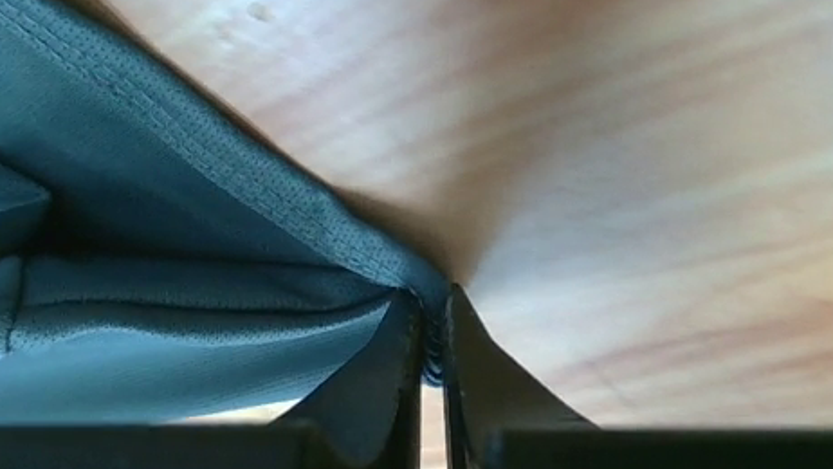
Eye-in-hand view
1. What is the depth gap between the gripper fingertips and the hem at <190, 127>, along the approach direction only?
approx. 1.0 cm
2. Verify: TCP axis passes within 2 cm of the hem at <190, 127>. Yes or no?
no
